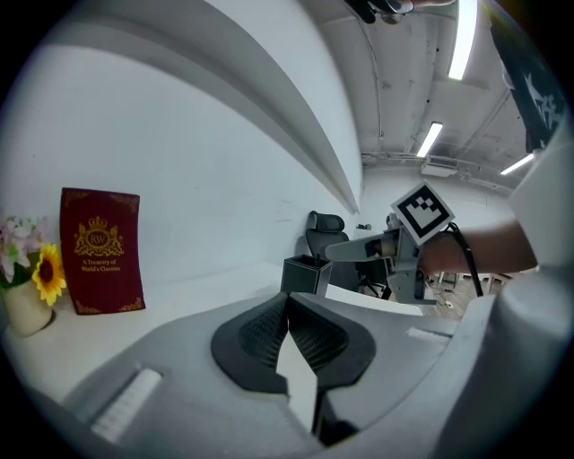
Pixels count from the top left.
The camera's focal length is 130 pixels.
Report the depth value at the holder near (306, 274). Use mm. The depth is 264 millimetres.
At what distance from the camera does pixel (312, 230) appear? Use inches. It's about 34.2 inches away.
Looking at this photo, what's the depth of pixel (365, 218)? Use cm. The depth is 373.6 centimetres.
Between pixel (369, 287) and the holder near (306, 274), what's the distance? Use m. Around 2.198 metres, point to point.
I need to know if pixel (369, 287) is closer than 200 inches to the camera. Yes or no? yes
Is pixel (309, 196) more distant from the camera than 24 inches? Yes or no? yes
